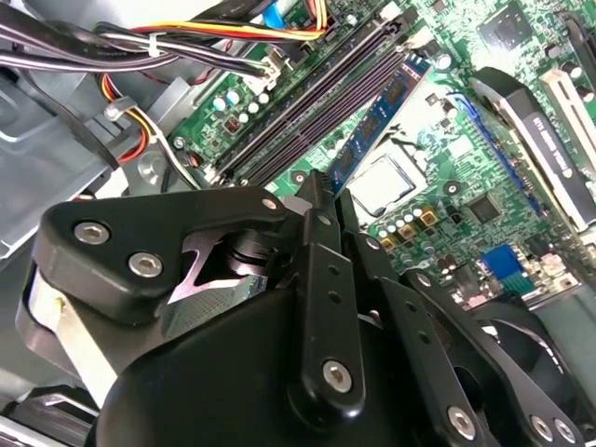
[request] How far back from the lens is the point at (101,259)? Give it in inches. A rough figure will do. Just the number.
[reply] 3
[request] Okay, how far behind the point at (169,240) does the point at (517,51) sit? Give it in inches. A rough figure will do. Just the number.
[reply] 5
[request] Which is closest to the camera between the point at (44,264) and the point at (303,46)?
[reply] point at (44,264)
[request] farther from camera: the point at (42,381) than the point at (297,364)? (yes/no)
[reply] Yes.
